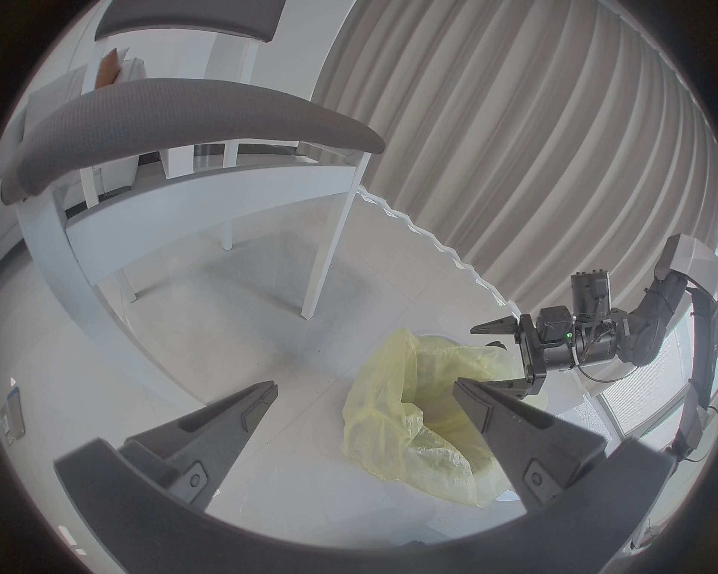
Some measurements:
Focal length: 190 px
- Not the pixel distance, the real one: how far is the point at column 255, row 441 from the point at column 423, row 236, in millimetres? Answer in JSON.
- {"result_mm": 1374}
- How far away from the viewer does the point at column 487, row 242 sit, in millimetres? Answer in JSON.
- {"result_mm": 1104}
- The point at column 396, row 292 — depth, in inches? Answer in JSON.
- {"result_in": 29.9}
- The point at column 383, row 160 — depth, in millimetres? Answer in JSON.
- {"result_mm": 1264}
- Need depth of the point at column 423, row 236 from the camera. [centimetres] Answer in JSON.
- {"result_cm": 130.4}
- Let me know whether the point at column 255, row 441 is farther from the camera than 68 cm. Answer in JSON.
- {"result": false}
